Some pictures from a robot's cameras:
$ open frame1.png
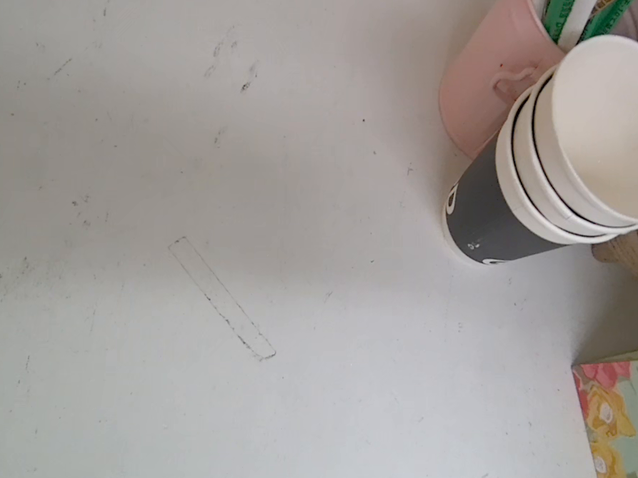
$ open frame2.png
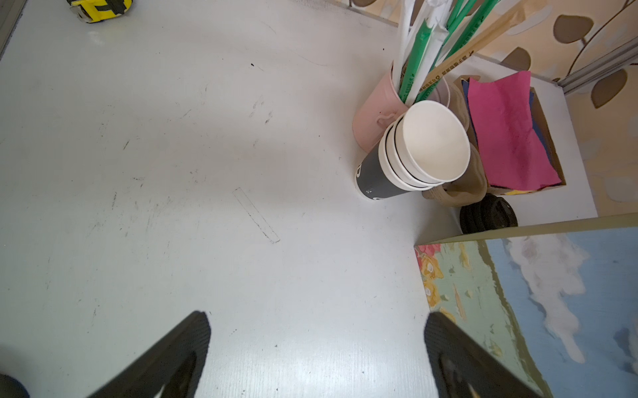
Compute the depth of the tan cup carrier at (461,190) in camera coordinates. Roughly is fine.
369 mm
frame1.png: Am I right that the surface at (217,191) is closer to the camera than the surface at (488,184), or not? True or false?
False
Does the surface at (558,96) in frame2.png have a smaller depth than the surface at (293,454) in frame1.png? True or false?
False
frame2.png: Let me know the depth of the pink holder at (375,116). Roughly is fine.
321 mm
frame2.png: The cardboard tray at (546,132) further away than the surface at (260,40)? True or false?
True
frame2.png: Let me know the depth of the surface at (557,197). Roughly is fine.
487 mm
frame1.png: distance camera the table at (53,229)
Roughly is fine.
294 mm
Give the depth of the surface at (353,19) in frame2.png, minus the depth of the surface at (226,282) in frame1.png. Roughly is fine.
140 mm
